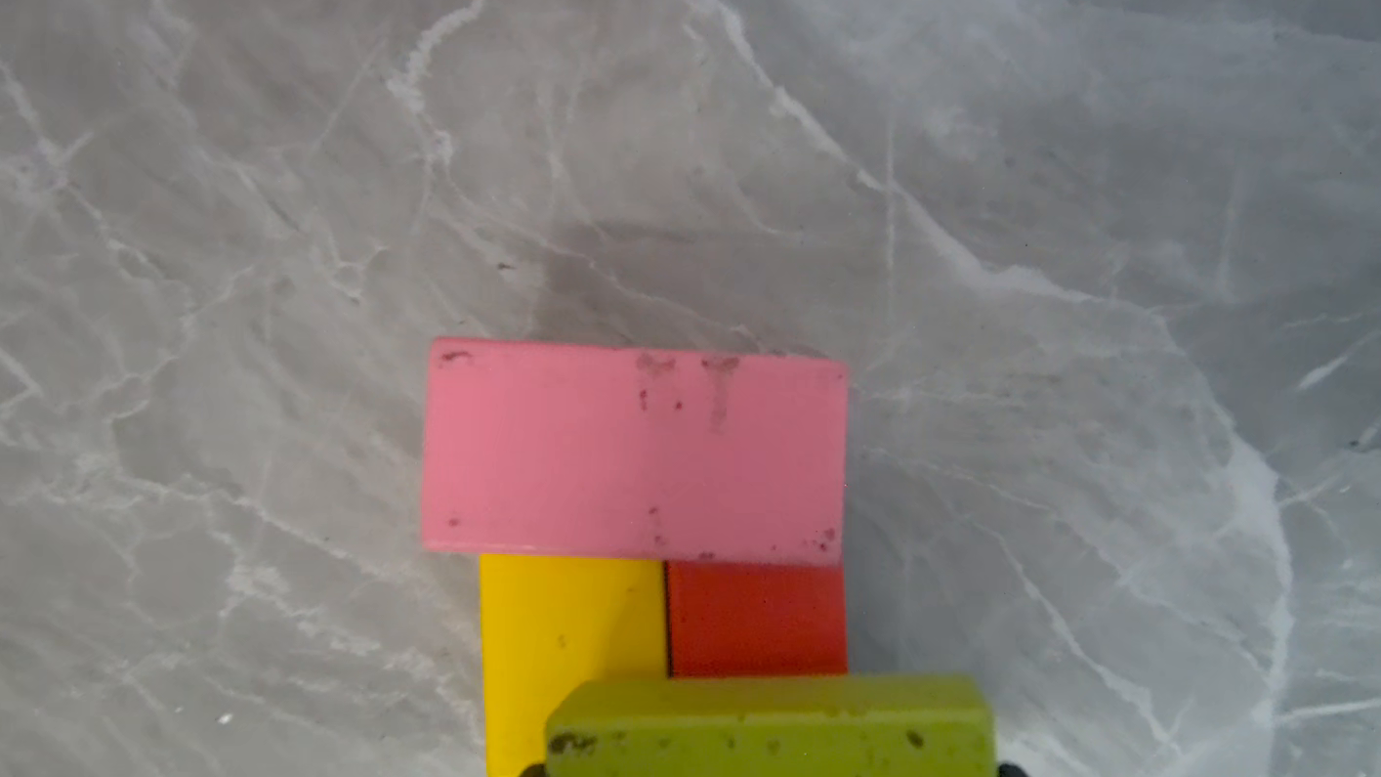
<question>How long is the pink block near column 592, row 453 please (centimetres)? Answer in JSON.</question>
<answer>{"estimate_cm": 5.9}</answer>
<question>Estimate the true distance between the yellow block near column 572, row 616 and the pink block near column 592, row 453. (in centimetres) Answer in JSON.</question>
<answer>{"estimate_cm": 3.1}</answer>
